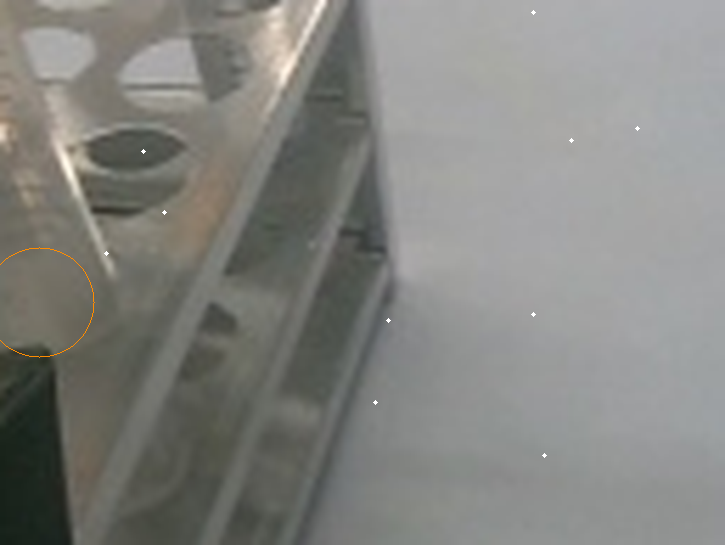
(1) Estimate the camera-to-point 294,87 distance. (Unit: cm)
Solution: 17.8 cm
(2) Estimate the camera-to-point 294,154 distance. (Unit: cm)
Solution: 20.9 cm
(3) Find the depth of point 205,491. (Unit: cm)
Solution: 16.1 cm
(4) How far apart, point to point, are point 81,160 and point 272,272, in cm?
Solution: 3.9 cm
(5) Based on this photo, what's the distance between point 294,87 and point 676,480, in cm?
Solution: 9.3 cm
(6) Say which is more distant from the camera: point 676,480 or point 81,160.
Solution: point 676,480
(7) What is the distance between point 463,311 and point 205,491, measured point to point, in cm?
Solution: 9.3 cm
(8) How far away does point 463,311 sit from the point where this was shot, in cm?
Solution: 24.2 cm
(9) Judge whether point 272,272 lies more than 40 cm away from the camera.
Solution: no
